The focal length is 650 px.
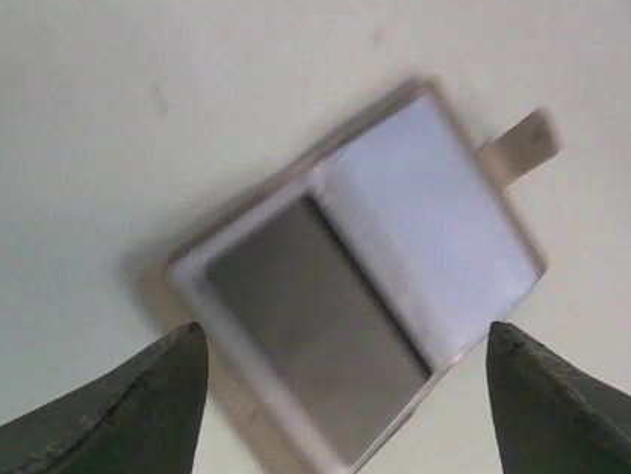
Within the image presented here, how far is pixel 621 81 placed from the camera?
14.31 inches

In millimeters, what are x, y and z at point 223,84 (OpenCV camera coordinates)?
(-34, -57, 248)

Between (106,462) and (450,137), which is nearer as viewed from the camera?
(106,462)

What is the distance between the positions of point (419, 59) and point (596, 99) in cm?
12.0

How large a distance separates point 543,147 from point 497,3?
0.311ft

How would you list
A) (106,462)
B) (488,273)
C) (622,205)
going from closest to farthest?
(106,462), (488,273), (622,205)

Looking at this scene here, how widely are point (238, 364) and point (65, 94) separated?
106 mm

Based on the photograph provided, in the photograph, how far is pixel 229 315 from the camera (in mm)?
219

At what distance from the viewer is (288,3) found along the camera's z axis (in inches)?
10.58

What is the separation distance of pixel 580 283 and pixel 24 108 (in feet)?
0.834

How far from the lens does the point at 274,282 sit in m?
0.229

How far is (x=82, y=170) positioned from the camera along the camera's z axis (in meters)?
0.218

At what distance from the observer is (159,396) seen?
0.370 feet

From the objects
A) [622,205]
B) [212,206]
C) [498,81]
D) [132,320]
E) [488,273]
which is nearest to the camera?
[132,320]

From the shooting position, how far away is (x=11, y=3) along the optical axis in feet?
0.720

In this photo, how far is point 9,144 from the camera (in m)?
0.210

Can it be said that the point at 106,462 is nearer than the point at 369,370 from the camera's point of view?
Yes

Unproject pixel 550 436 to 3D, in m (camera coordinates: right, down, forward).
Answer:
(0.037, 0.031, 0.098)

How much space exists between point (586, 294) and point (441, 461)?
11.9 centimetres

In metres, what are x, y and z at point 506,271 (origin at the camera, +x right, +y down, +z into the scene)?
(0.084, 0.015, 0.279)

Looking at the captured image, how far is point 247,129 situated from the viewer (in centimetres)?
24.9

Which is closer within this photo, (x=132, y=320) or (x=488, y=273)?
(x=132, y=320)

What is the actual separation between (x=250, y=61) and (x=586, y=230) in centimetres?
18.9
